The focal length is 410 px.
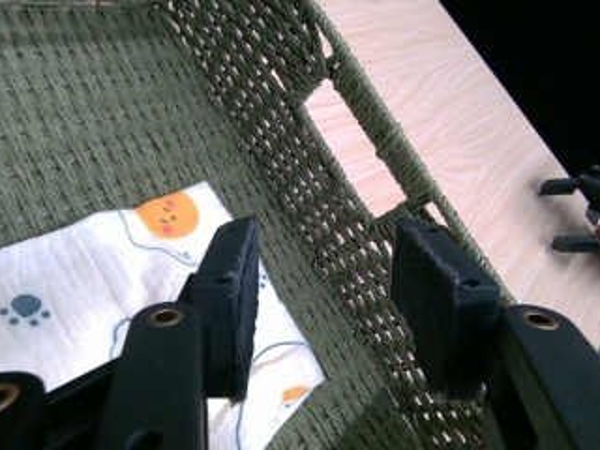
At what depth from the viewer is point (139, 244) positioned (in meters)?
0.211

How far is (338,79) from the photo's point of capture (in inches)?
8.31

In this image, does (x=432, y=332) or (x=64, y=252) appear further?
(x=64, y=252)

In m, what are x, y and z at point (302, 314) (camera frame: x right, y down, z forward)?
(0.002, 0.058, 0.264)

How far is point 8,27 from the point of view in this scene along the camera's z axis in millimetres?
239

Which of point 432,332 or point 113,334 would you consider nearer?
point 432,332

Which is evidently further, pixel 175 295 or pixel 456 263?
pixel 175 295

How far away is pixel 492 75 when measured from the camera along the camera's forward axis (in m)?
0.619

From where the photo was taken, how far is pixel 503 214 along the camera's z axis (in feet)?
1.533

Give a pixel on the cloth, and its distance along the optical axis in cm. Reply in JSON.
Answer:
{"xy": [62, 300], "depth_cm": 18.1}

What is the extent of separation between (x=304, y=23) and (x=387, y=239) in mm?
125

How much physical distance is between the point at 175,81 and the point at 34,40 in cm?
8.7

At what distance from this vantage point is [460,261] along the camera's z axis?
80 mm

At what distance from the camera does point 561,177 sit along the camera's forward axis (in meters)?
0.600

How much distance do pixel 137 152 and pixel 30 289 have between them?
106 millimetres

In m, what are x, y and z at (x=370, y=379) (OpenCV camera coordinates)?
(0.047, 0.103, 0.271)

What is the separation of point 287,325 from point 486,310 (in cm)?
17.9

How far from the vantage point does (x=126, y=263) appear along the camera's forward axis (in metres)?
0.202
